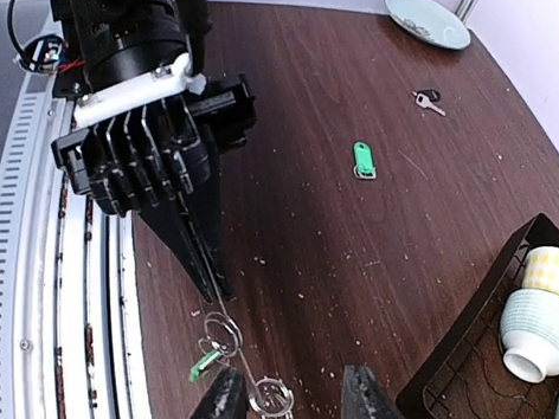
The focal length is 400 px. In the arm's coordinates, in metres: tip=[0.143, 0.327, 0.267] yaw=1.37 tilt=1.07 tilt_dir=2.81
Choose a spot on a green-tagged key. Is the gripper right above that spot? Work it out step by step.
Green-tagged key: pixel (362, 155)
Where the gripper would land: (223, 417)
Error right in the image ~ 0.153 m
Error up in the image ~ 0.306 m
Image right, in the arm's axes = (cos(yaw), sin(yaw)) = (cos(1.37), sin(1.37)) = (0.199, 0.980)
Image up, in the arm's axes = (-sin(yaw), cos(yaw)) = (-0.980, 0.199)
Move = error right * image right + error up * image up = 0.153 * (0.199, 0.980) + 0.306 * (-0.980, 0.199) = (-0.269, 0.211) m
Target = tip + move = (0.143, 0.327) + (-0.269, 0.211) = (-0.126, 0.538) m
Length of the move = sqrt((-0.269)**2 + 0.211**2) = 0.342 m
Lined up (within 0.02 m)? 0.342 >= 0.02, so no
